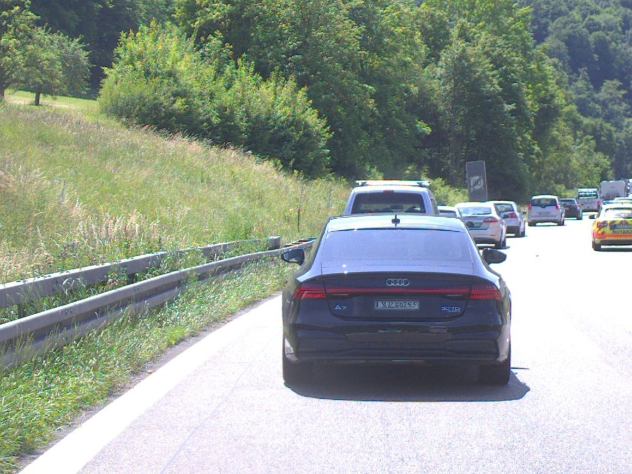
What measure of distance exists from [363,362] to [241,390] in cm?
149

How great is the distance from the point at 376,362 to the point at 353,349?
0.23 meters

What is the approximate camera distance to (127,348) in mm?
14615

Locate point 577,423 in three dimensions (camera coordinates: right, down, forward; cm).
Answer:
(182, 128, 1301)

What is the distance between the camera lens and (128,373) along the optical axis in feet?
48.2

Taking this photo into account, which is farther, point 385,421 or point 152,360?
point 152,360

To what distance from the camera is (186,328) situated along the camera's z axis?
64.5 ft

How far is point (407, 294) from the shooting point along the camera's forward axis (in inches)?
557

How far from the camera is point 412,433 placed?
12.4 meters

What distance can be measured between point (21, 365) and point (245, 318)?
1324 centimetres

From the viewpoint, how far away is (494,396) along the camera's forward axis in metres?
14.8

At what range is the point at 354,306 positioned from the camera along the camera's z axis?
1429cm

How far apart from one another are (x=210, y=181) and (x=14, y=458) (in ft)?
152

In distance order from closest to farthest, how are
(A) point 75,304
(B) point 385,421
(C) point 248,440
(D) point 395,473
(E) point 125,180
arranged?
(D) point 395,473, (C) point 248,440, (B) point 385,421, (A) point 75,304, (E) point 125,180

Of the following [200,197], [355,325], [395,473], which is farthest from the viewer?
[200,197]

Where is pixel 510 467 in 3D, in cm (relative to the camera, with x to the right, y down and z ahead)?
(113, 133, 1086)

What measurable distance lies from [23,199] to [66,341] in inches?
705

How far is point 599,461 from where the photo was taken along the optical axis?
11209 millimetres

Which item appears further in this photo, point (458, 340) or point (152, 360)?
point (152, 360)

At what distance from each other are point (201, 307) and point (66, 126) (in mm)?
31204

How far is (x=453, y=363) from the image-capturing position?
14270 millimetres

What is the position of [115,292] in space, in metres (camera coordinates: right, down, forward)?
(-1.87, 0.52, 17.49)

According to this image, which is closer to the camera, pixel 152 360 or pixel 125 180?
pixel 152 360
